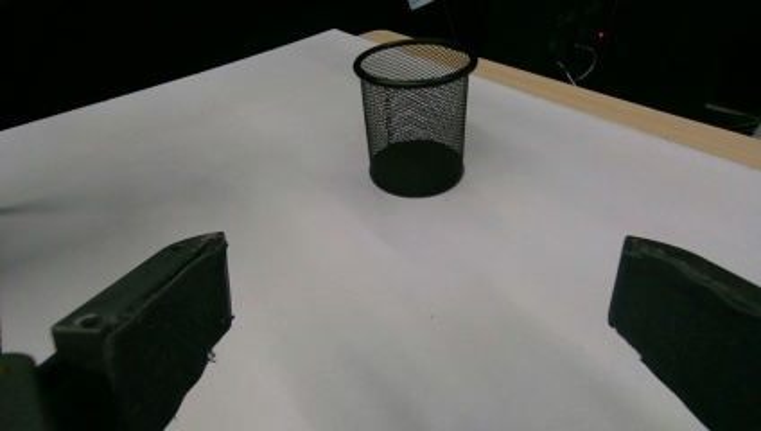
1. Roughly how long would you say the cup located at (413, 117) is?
Approximately 126mm.
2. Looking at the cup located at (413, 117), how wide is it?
Approximately 76mm.
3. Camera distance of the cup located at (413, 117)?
Approximately 275mm.
